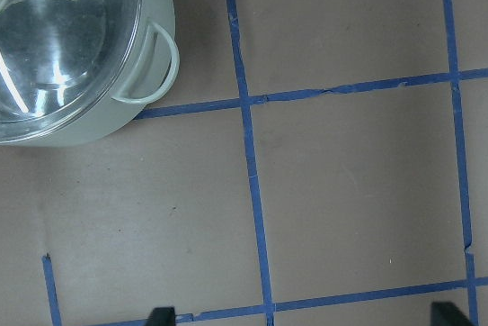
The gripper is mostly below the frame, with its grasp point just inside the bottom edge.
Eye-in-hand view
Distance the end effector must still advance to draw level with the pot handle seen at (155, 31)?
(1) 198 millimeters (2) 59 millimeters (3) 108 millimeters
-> (1) 198 millimeters
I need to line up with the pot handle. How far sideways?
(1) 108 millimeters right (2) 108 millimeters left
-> (2) 108 millimeters left
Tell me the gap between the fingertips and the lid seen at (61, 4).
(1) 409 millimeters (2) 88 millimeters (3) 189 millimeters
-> (1) 409 millimeters
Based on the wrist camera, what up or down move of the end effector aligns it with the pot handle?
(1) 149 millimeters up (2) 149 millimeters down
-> (1) 149 millimeters up
